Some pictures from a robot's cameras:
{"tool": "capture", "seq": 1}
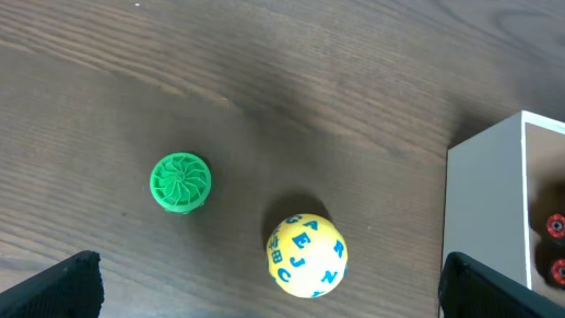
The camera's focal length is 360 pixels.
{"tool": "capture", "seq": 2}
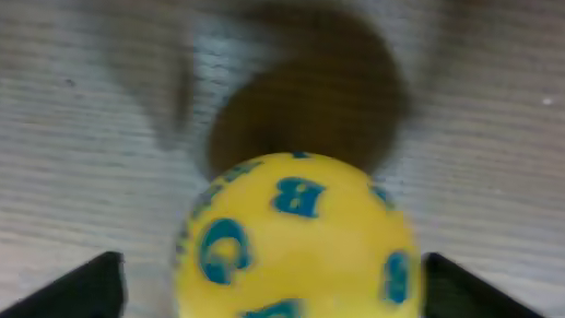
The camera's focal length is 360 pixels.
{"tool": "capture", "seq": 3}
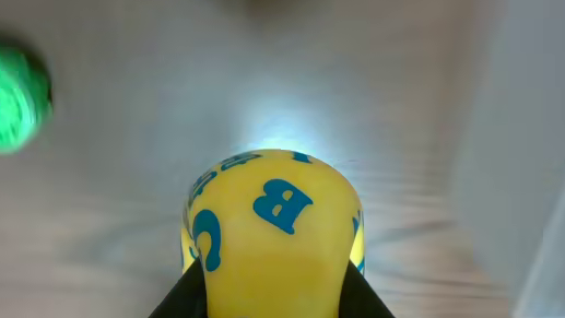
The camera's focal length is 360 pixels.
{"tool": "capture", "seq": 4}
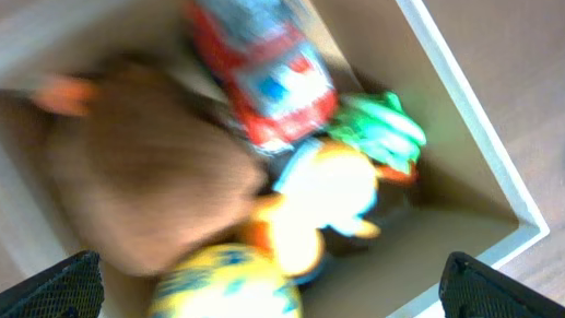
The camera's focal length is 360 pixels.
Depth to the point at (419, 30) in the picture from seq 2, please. about 9.1 cm
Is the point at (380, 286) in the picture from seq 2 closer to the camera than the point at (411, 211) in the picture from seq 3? yes
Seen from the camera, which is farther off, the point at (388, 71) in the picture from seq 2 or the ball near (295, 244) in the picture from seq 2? the point at (388, 71) in the picture from seq 2
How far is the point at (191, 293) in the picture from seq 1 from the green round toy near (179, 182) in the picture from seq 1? about 9.4 cm
